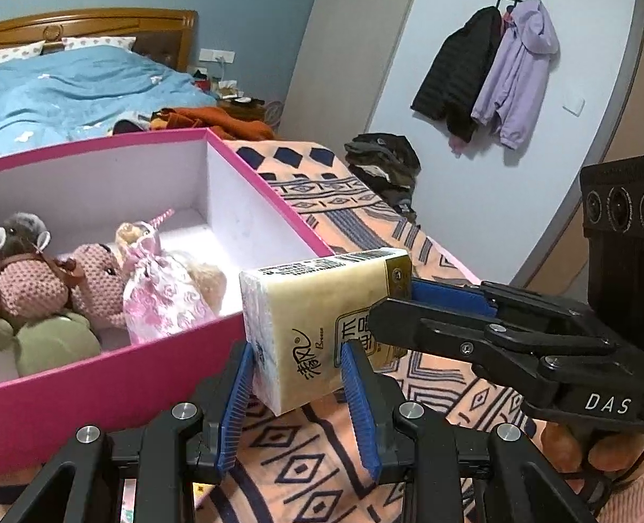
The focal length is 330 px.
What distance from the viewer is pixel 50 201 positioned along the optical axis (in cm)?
23.9

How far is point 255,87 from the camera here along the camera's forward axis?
2.140 metres

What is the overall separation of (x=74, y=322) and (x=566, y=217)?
1.516m

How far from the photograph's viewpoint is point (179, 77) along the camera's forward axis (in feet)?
4.541

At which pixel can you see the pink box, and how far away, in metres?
(47,401), 0.099 metres

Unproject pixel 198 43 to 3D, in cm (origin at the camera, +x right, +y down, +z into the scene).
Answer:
(-76.8, -141.7, 167.8)

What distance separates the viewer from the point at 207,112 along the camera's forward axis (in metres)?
0.706

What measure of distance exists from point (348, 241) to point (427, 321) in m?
0.322

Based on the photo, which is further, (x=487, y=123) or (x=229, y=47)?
(x=229, y=47)

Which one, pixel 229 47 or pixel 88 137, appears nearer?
pixel 88 137

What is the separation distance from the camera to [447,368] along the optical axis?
0.317 metres

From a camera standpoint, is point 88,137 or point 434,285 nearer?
point 434,285

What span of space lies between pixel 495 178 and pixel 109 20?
7.235 feet

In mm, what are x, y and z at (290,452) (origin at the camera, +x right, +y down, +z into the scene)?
(-20, 136, 205)

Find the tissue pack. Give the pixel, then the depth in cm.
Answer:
(318, 322), 11.4 cm

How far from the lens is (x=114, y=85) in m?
1.111

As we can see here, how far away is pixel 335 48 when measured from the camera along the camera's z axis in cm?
182.1

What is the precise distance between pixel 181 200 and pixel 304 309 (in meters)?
0.305

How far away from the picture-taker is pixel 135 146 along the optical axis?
27.5 cm
